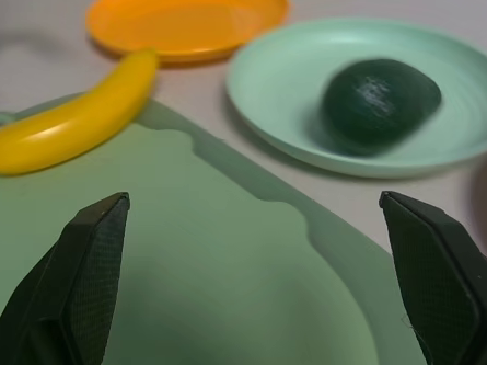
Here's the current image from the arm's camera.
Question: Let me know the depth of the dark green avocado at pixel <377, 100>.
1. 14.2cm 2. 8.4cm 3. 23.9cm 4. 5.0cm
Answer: 3.

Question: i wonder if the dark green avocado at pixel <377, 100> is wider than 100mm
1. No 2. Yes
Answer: 1.

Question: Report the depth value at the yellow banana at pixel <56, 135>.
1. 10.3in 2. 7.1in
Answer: 1.

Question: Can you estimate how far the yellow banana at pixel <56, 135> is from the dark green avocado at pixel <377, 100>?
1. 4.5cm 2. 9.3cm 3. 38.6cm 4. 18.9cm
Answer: 4.

